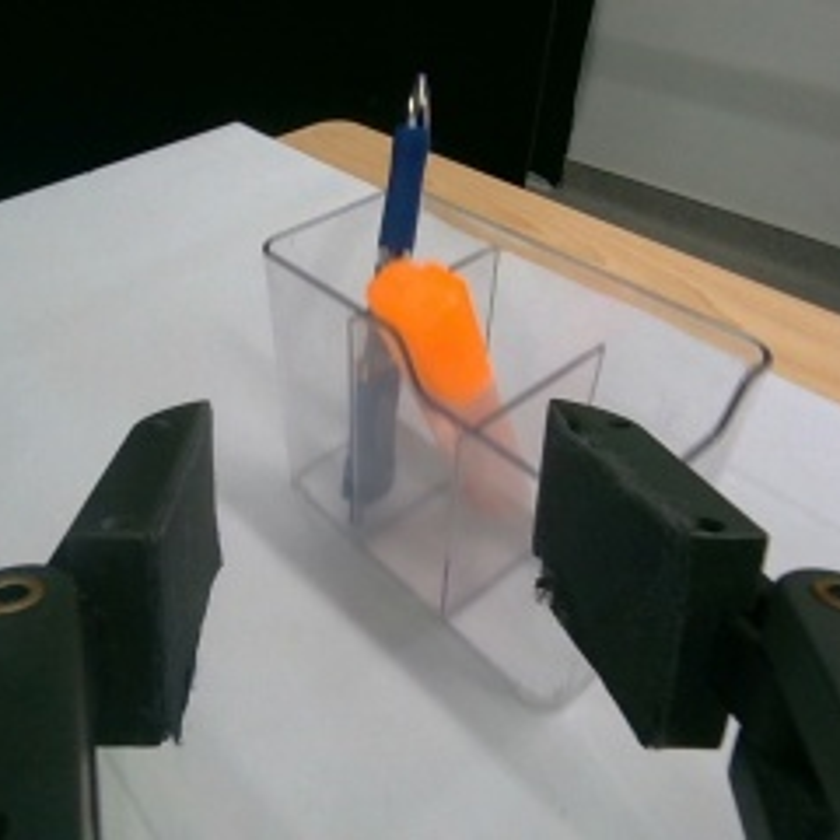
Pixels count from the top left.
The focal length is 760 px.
**Question:** Tell me how long the orange highlighter at <418, 288> is, end to end. Use centimeters.
**Answer:** Around 6.6 cm, longest side.

**Question:** Estimate depth: the orange highlighter at <418, 288>. Use centimeters.
**Answer:** The camera is 18.8 cm from the orange highlighter at <418, 288>.

